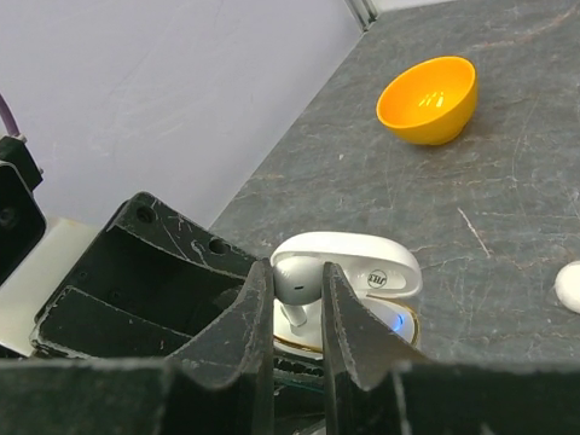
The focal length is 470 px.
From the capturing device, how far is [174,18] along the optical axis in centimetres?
67.4

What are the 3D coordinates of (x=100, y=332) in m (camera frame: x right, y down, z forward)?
(-0.065, 0.040, 0.166)

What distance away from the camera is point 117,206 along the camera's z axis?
2.225 ft

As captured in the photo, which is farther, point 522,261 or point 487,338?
point 522,261

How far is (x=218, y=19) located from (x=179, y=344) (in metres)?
0.646

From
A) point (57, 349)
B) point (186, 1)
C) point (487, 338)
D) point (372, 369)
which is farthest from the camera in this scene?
point (186, 1)

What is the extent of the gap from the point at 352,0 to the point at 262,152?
1.084 ft

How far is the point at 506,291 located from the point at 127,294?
302mm

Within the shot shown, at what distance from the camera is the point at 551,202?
1.310 feet

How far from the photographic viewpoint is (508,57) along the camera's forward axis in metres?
0.552

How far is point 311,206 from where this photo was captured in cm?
58.4

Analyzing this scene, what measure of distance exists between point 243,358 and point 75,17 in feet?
2.107

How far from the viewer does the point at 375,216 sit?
20.11 inches

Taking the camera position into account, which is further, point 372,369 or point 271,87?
point 271,87

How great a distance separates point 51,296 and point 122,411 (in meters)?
0.172

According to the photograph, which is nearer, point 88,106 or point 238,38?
point 88,106

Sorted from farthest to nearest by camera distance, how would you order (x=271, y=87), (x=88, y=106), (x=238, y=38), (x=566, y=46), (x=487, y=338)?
(x=271, y=87) > (x=238, y=38) > (x=88, y=106) > (x=566, y=46) > (x=487, y=338)

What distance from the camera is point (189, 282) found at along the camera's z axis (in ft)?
0.652

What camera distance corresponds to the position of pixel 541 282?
0.361 metres

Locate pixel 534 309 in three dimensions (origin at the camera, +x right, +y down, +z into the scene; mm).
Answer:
(186, 70, 351)

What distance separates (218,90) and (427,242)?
0.438 meters

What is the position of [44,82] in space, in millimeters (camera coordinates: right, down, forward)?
(-305, -167, 591)

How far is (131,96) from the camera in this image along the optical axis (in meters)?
0.659
